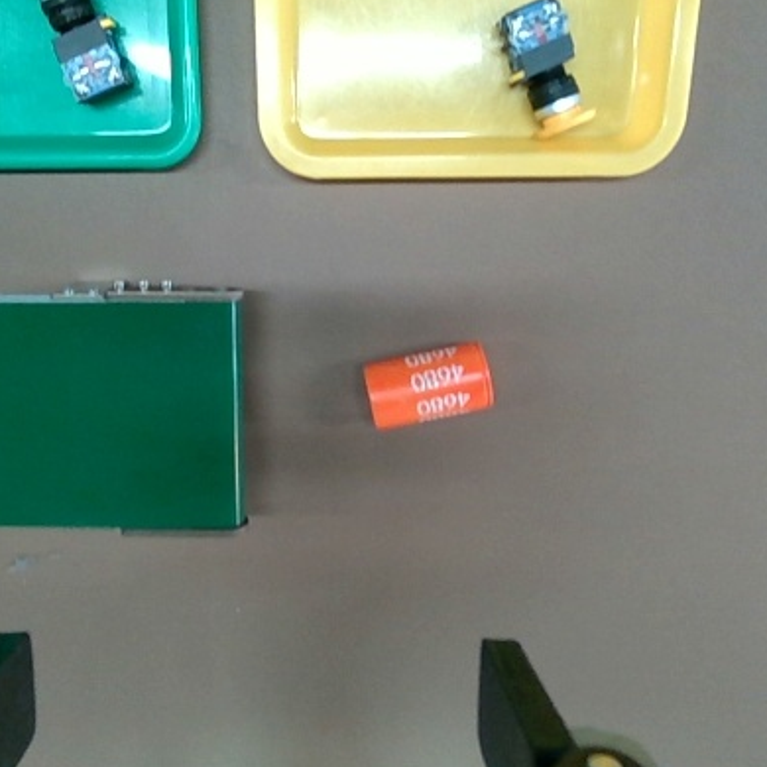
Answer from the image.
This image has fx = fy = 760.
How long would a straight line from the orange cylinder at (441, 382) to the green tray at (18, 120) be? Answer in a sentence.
Measured point to point, the orange cylinder at (441, 382) and the green tray at (18, 120) are 13 inches apart.

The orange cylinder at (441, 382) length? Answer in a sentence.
A ruler laid along the orange cylinder at (441, 382) would read about 3 inches.

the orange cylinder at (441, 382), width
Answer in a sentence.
A gripper closing on the orange cylinder at (441, 382) needs an opening of about 2 inches.

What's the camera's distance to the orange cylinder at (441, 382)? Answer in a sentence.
In camera coordinates, the orange cylinder at (441, 382) has a depth of 20 inches.

